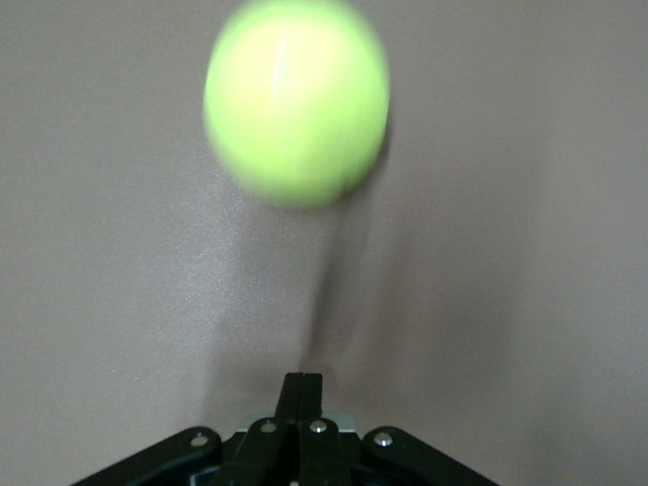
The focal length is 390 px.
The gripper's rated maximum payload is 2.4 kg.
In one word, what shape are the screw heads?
Round
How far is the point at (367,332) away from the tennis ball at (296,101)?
Around 9.8 cm.
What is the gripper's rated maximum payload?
2.4 kg
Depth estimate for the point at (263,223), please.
Around 16.9 cm.
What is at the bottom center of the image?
It is a black robot gripper with visible metal screws.
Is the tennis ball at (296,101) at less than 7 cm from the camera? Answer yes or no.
No.
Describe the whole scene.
A blurry, bright yellow-green ball is in front of a plain gray surface with soft shadows on it. The black jaws of a gripper come into view from the lower edge, with their tips closed together.
